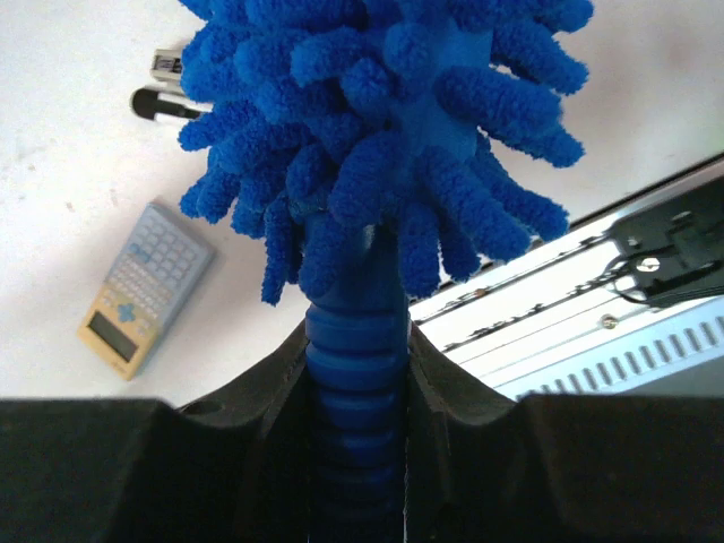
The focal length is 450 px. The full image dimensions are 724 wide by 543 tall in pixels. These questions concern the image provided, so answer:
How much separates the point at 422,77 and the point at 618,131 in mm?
311

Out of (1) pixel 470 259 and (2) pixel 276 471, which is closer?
(2) pixel 276 471

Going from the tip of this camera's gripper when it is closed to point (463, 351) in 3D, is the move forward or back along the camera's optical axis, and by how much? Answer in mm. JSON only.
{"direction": "forward", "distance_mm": 218}

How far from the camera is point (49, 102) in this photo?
1.489 ft

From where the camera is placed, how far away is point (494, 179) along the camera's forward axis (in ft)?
0.330

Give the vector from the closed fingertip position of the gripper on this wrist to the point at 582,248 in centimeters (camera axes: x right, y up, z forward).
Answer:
(17.1, 3.5, 19.2)

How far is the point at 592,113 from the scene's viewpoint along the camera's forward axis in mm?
332

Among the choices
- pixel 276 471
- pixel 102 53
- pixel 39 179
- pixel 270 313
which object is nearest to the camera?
pixel 276 471

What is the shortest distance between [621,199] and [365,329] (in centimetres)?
30.7

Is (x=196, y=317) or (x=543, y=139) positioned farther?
(x=196, y=317)

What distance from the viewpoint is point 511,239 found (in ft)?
0.265

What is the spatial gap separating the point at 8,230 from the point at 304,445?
1.770 feet

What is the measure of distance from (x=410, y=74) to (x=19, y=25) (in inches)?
22.30

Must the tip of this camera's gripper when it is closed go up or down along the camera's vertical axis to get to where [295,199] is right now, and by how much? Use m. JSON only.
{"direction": "up", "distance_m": 0.033}

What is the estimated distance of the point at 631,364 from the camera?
1.099ft

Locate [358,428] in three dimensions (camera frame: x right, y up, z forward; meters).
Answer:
(-0.001, -0.037, 0.104)

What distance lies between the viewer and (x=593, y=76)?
1.084 feet

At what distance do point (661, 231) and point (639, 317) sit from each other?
65 mm

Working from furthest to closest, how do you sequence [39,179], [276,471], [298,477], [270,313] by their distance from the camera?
[39,179], [270,313], [298,477], [276,471]

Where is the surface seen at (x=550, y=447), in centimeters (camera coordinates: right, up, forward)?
(1.6, -1.5, 3.7)

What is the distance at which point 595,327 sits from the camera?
340mm

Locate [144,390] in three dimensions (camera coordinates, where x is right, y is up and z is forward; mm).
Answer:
(-222, -122, 448)

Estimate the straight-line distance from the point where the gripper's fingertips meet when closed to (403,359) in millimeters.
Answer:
42

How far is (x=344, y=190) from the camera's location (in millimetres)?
83

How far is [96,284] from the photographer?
0.454m

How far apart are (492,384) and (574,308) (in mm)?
88

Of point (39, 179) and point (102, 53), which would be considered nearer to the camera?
point (102, 53)
